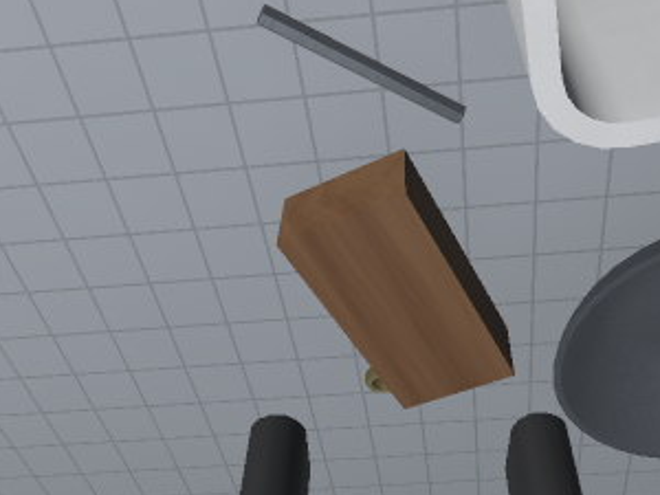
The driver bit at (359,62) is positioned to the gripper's left.
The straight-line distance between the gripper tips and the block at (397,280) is 5.7 inches.
